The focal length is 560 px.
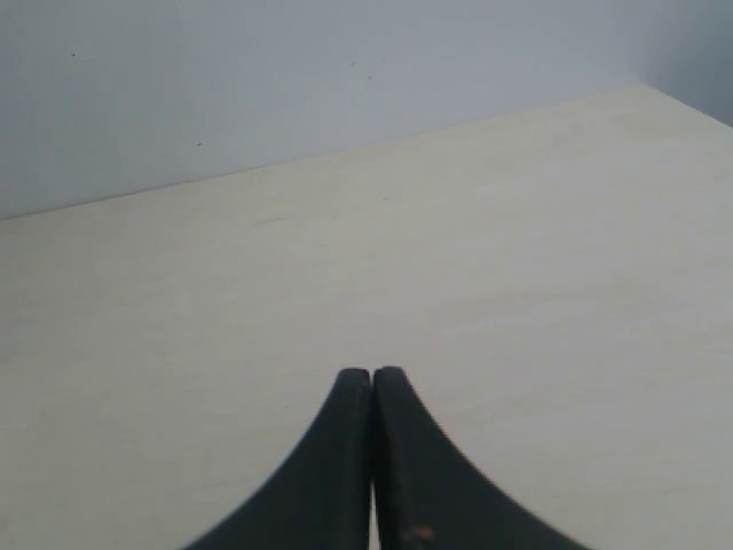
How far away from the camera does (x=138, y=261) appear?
0.539 metres

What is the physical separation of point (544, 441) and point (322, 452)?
26.1 centimetres

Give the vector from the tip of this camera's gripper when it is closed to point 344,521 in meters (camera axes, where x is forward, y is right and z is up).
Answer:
(-0.055, -0.004, 0.003)

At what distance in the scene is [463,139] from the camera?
669 millimetres

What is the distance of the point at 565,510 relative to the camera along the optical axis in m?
0.277

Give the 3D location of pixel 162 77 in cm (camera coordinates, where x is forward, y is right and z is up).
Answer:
(61.2, -21.8, 18.8)

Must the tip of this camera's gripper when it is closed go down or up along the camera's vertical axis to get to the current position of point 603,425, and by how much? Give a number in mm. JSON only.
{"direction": "down", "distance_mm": 61}

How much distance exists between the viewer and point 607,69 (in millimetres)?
685

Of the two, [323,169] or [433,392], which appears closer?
[433,392]

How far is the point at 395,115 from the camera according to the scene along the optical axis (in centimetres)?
67.5

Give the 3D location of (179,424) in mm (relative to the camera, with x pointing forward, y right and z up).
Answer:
(362, -118, -110)

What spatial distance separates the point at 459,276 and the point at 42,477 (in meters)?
0.310

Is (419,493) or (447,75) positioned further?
(447,75)

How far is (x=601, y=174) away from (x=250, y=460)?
41.2cm

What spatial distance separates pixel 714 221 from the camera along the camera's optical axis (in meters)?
0.453

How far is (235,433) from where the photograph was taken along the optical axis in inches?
13.73

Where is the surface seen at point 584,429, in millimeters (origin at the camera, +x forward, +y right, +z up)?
(313, 121, -97)

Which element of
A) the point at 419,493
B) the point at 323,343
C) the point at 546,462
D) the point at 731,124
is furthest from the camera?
the point at 731,124

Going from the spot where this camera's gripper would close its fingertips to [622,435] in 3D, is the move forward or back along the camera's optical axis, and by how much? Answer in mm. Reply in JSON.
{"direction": "forward", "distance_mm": 185}

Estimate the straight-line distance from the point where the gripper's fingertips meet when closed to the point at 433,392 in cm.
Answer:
24.0

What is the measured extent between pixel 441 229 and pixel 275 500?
0.446 m

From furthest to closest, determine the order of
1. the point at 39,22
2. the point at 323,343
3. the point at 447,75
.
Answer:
1. the point at 447,75
2. the point at 39,22
3. the point at 323,343

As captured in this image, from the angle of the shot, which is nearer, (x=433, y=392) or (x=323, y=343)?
(x=433, y=392)

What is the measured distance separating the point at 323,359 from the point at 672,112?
1.657 ft

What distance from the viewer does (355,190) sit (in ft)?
1.959

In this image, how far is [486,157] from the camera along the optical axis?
2.016 feet

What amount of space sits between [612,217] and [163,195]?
0.480 meters
